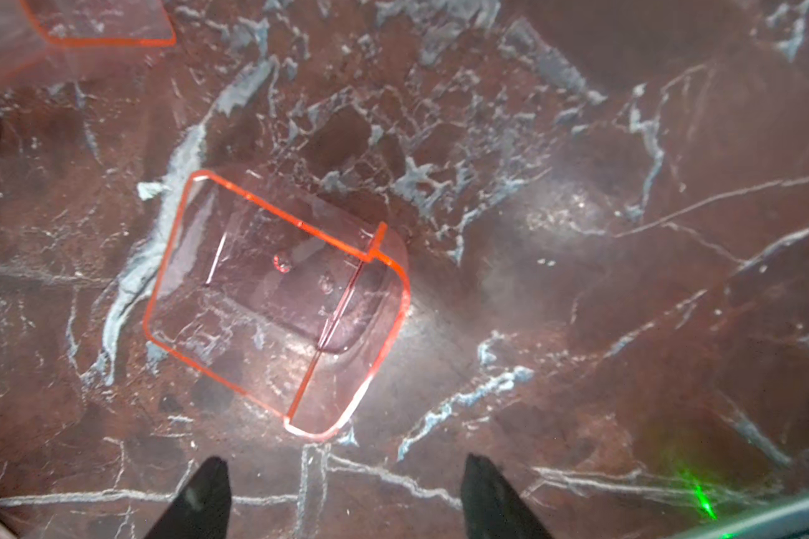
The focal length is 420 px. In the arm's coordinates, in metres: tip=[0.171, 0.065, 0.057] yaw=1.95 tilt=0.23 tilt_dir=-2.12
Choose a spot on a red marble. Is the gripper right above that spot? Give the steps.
Red marble: pixel (663, 162)
Spot straight below the gripper: (367, 354)
Gap right in the picture ≈ 0.080 m
Gap up in the picture ≈ 0.062 m
Picture right, in the arm's axes = (cos(yaw), sin(yaw)) = (cos(1.95), sin(1.95)) = (-0.370, 0.929)
Picture up, in the arm's axes = (-sin(yaw), cos(yaw)) = (-0.929, -0.370)
Move = gap right × picture right + gap up × picture up = 0.080 × (-0.370, 0.929) + 0.062 × (-0.929, -0.370) = (-0.087, 0.051) m
New position = tip + move = (0.171, 0.065) + (-0.087, 0.051) = (0.084, 0.116) m
Length of the move = √((-0.087)² + 0.051²) = 0.101 m
Lined up (within 0.02 m)? 0.101 ≥ 0.02, so no
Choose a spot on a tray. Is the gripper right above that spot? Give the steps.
Tray: pixel (278, 301)
Spot straight below the gripper: (367, 354)
Gap right in the picture ≈ -0.030 m
Gap up in the picture ≈ 0.016 m
Picture right, in the arm's axes = (cos(yaw), sin(yaw)) = (cos(1.95), sin(1.95)) = (-0.370, 0.929)
Picture up, in the arm's axes = (-sin(yaw), cos(yaw)) = (-0.929, -0.370)
Move = gap right × picture right + gap up × picture up = -0.030 × (-0.370, 0.929) + 0.016 × (-0.929, -0.370) = (-0.004, -0.034) m
New position = tip + move = (0.171, 0.065) + (-0.004, -0.034) = (0.167, 0.031) m
Length of the move = √((-0.004)² + (-0.034)²) = 0.034 m
Lined up (within 0.02 m)? 0.034 ≥ 0.02, so no
